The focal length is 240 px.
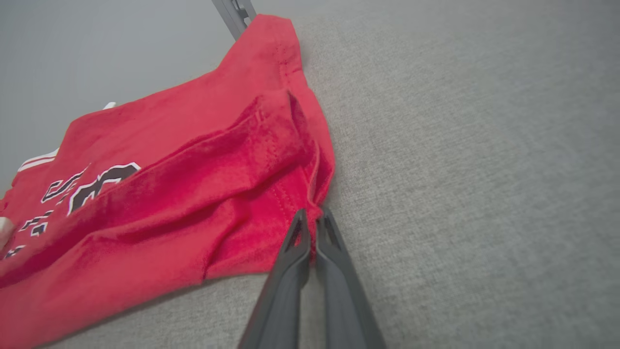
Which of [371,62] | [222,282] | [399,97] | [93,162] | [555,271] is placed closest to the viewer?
[555,271]

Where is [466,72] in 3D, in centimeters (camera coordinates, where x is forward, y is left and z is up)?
(11.8, -7.9, 6.0)

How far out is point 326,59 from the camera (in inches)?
6.91

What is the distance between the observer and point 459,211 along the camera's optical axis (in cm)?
8.3

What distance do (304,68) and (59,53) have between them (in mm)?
662

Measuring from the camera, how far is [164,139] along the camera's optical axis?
17.7 cm

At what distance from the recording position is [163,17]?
0.485 meters

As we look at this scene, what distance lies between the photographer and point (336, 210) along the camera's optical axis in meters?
0.102

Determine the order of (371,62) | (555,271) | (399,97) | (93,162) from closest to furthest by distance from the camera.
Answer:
(555,271) → (399,97) → (371,62) → (93,162)

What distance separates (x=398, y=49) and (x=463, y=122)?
0.078 metres

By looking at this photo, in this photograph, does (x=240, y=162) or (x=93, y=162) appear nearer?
(x=240, y=162)

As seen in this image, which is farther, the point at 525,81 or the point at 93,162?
the point at 93,162

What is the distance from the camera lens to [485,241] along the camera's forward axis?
7.6 centimetres

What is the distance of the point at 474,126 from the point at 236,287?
12.0 centimetres

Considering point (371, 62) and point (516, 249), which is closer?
point (516, 249)

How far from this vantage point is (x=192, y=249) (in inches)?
4.25

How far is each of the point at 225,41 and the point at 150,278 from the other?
58.8cm

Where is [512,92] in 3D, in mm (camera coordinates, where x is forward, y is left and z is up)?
(102, -89, 44)

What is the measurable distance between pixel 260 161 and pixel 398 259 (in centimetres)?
7.2

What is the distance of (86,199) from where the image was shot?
6.66 inches

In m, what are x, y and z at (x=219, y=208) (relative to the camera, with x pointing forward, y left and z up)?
(0.115, 0.043, -0.008)

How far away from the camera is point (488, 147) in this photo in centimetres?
9.2
